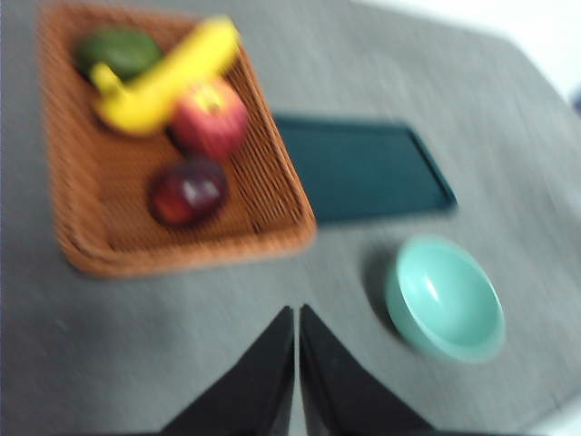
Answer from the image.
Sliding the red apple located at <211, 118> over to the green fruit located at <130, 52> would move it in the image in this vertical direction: up.
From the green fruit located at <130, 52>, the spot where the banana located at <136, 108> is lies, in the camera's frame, 0.8 inches to the right, 2.4 inches down and 1.4 inches back.
